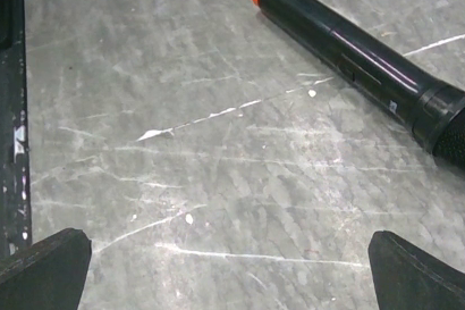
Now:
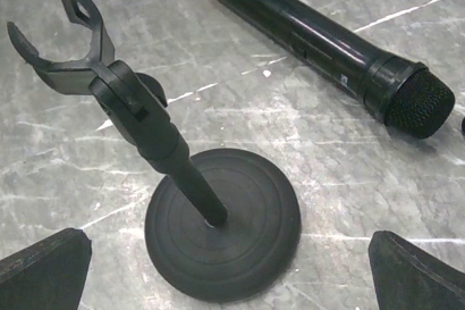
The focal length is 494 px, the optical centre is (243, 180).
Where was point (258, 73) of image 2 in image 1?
[303, 92]
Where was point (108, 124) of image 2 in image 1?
[148, 135]
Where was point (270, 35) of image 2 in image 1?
[317, 55]
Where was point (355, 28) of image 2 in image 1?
[406, 52]
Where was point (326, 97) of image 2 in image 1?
[372, 121]
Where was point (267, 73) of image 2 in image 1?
[312, 93]
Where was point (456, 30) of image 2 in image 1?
out of view
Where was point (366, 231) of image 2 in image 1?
hidden
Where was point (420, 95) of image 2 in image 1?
out of view
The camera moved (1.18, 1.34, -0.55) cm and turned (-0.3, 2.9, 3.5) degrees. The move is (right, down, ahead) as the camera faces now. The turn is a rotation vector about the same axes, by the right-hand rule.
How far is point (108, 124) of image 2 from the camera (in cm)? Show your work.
Match in image 1: (148, 135)
Lens distortion: small
Corrected for the turn = (148, 135) rotated by (0.3, -2.9, -3.5) degrees = (119, 139)
Shift in y = 139 - 124 = 15 px
Pixels from centre = 139 - 180 = -41 px
Depth = (focal length * move down - pixels from centre * move ahead) / shift = (494 * 1.34 - (-41) * (-0.55)) / 15 = (661.96 - 22.55) / 15 = 639.41 / 15 = 42.6 cm
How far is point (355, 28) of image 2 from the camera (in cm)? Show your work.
Match in image 1: (406, 52)
Lens distortion: small
Corrected for the turn = (406, 52) rotated by (0.3, -2.9, -3.5) degrees = (371, 42)
Shift in x = 371 - 355 = 16 px
Pixels from centre = 371 - 243 = 128 px
Depth = (focal length * move right - pixels from centre * move ahead) / shift = (494 * 1.18 - 128 * (-0.55)) / 16 = (582.92 - (-70.4)) / 16 = 653.32 / 16 = 40.8 cm
